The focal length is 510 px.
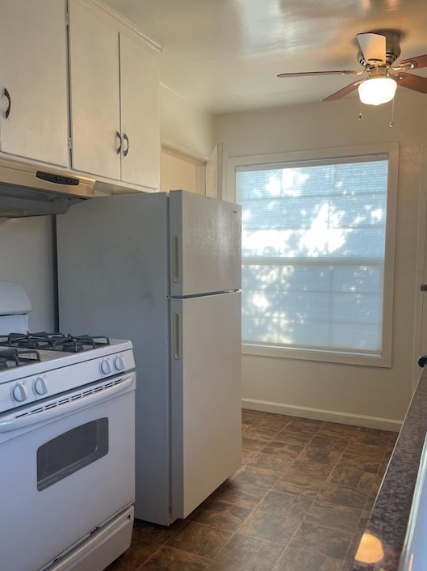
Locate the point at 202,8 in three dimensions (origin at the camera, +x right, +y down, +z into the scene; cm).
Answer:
(-5, -129, 242)

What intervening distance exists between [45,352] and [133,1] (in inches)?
63.5

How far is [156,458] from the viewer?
7.88 ft

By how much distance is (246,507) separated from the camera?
2.62 m

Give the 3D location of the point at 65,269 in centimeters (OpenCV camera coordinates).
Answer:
(-74, -8, 257)

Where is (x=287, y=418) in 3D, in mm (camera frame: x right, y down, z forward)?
(593, 1063, 4096)

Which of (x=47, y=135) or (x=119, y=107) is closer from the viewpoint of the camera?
(x=47, y=135)

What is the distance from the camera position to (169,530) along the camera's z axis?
2400 mm

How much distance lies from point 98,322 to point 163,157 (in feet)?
5.44

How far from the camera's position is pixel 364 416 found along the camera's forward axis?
12.9ft

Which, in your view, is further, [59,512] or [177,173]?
[177,173]

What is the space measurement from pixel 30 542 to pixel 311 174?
3.24m

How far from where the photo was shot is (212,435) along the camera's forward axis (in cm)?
263

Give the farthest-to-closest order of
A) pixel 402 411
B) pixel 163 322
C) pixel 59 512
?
pixel 402 411
pixel 163 322
pixel 59 512

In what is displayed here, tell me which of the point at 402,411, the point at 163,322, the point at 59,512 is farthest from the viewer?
the point at 402,411

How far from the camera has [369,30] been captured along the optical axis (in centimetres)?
266

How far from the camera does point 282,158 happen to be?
4.09m

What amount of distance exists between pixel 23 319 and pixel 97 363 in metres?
0.64

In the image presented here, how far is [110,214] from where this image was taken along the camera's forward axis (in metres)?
2.46

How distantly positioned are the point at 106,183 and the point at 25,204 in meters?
0.41

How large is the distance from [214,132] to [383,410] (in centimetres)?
258

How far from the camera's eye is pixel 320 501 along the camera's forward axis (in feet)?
8.79

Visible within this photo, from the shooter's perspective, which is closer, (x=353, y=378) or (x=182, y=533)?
(x=182, y=533)
